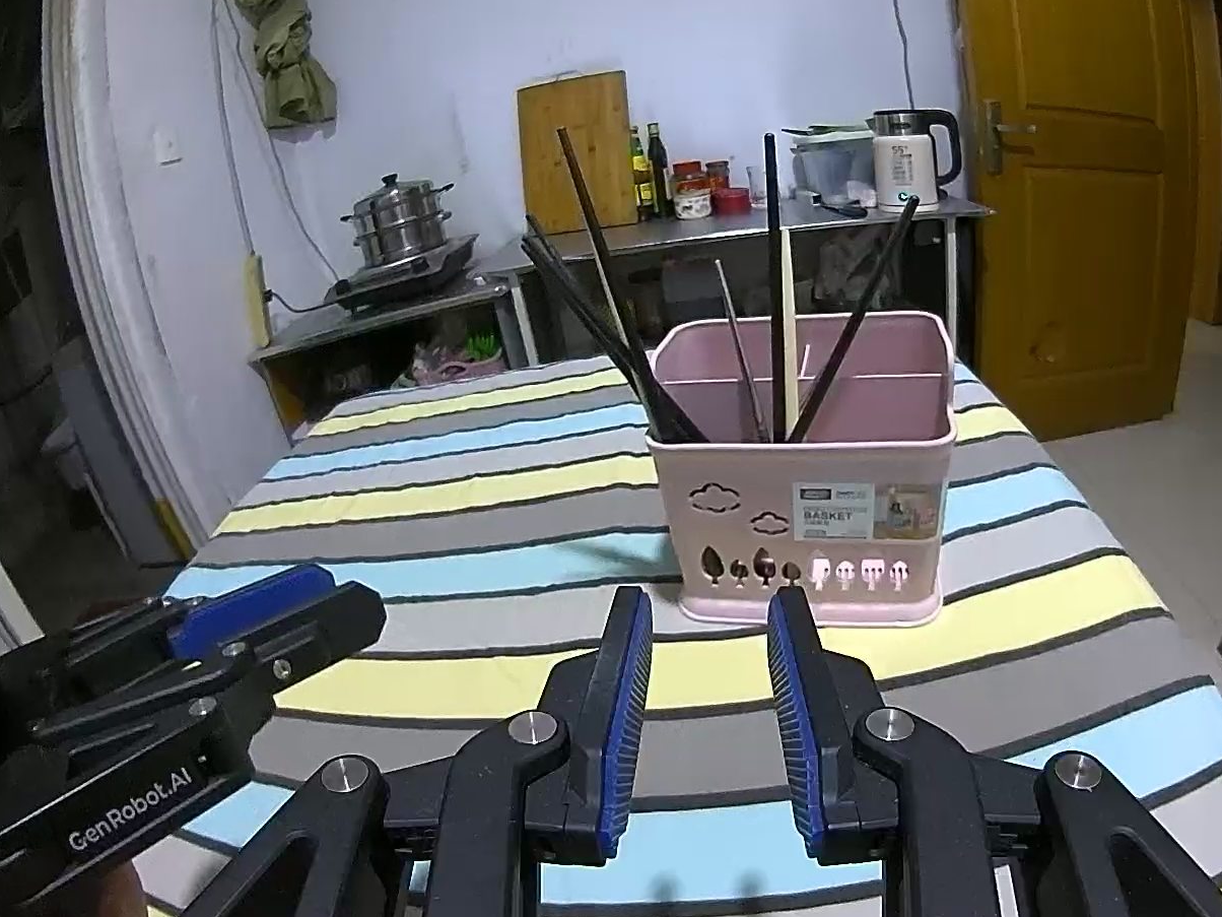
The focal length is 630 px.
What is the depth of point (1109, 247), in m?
1.42
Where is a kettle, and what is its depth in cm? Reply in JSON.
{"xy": [902, 132], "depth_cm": 120.9}
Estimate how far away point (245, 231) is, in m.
1.22
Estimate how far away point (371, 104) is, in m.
1.45
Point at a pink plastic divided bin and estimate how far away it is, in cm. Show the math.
Location: (840, 513)
Endpoints: (657, 468), (949, 468)
Size in the image = 949 - 657 = 292 px
True size ≈ 13.7 cm
Distance from the camera = focal length × true size / size in the image = 630 × 13.7 / 292 = 29.6 cm
